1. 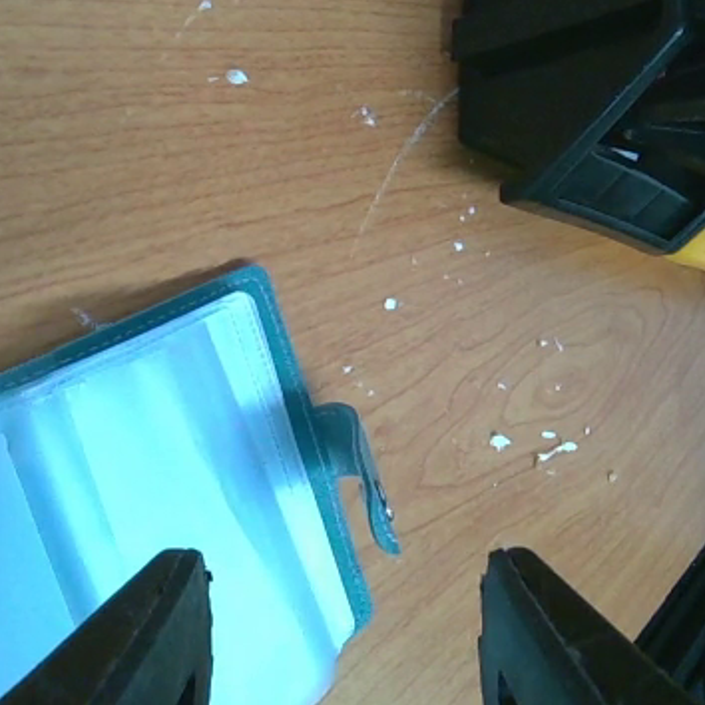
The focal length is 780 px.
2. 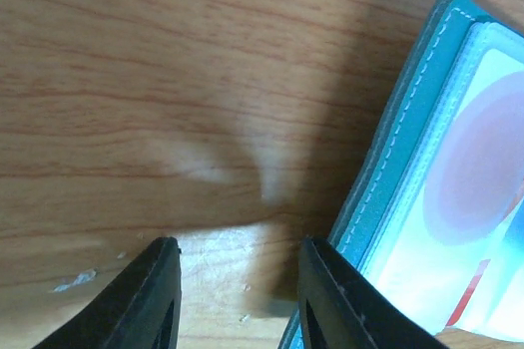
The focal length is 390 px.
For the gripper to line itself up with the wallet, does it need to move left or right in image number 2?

Right

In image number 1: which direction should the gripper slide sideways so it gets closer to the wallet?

Left

